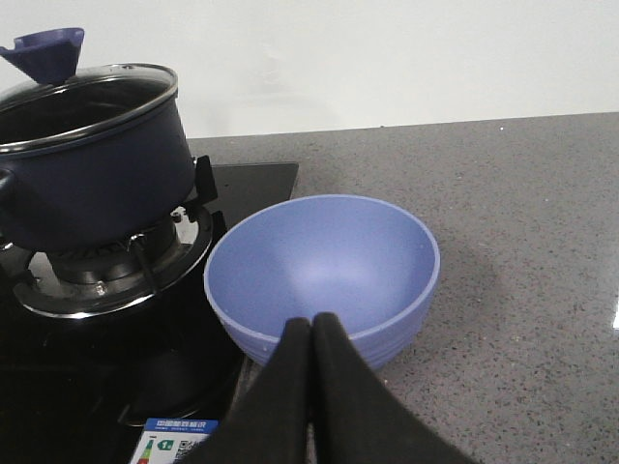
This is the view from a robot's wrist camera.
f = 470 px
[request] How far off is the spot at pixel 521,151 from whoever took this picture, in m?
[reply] 0.545 m
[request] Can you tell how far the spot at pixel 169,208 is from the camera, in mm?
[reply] 375 mm
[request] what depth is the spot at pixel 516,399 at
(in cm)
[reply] 28.7 cm
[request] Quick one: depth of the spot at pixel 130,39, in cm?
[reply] 60.2 cm
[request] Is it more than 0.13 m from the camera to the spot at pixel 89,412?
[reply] Yes
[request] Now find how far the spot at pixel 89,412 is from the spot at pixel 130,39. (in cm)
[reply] 46.9 cm
